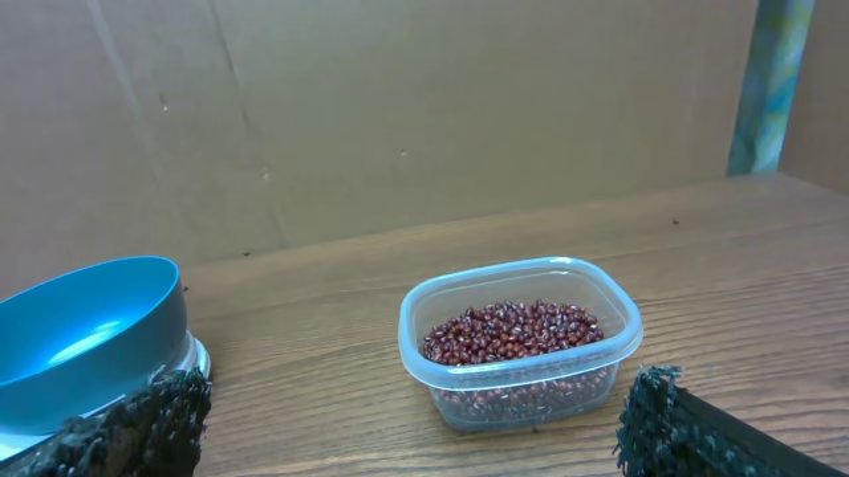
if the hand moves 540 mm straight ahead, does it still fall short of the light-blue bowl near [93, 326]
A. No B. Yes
A
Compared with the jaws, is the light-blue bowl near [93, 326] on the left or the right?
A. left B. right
A
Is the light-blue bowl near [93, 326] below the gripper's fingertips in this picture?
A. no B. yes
A
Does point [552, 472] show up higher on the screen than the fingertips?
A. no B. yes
A
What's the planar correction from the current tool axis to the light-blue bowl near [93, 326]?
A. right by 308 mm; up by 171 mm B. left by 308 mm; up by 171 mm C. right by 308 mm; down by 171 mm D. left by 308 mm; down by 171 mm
D
